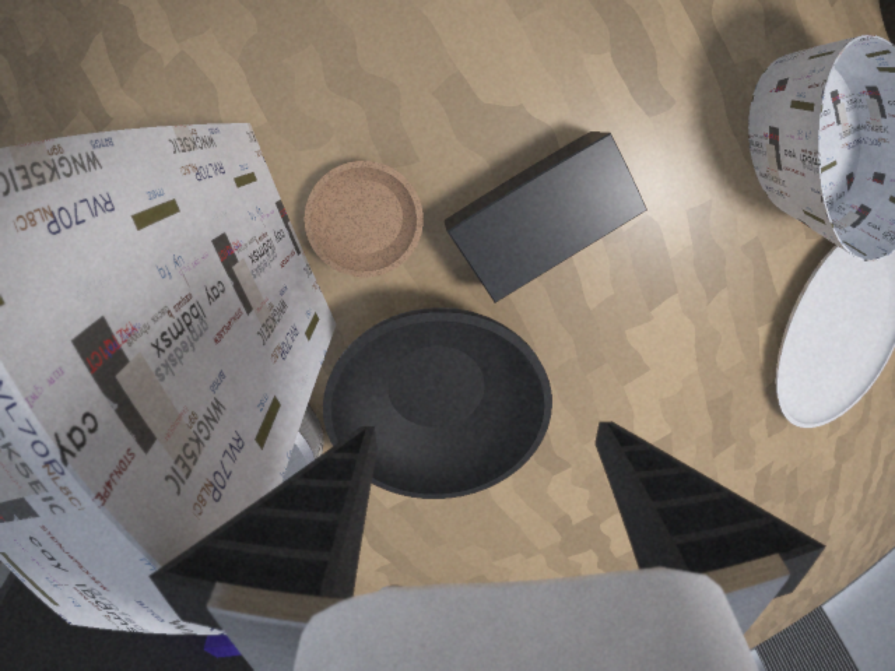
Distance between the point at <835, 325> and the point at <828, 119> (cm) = 15.8
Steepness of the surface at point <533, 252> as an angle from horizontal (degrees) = 0
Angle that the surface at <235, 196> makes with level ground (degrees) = 90
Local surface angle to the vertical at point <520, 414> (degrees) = 45
